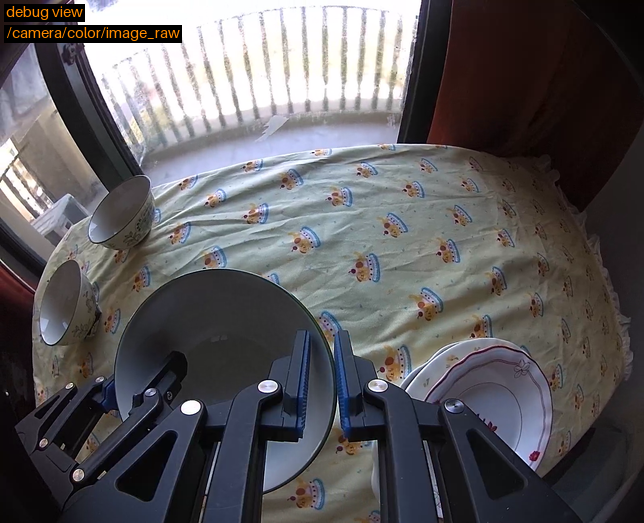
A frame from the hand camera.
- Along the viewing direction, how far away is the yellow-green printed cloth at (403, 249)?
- Estimated at 12 in.
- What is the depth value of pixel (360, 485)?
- Estimated at 7 in.
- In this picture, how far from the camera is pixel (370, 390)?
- I'd estimate 3 in.
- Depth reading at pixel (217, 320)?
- Depth: 6 in.
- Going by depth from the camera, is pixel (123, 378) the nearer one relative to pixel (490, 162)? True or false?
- True.
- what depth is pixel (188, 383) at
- 6 in, roughly.
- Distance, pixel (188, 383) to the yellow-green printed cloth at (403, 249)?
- Approximately 11 in.
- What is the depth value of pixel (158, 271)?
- 11 in from the camera.
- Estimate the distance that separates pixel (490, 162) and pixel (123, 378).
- ~24 in
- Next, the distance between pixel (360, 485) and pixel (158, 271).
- It comes to 14 in.
